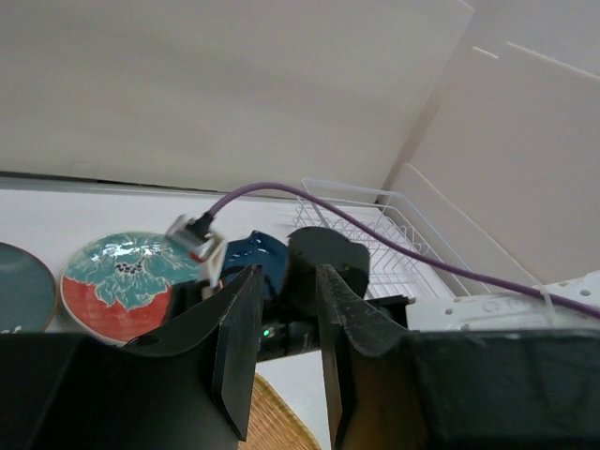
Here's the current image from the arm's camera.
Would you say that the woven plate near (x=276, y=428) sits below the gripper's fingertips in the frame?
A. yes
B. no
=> A
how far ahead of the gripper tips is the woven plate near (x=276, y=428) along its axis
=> 11 millimetres.
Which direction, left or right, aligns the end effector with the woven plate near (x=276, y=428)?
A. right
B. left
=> B
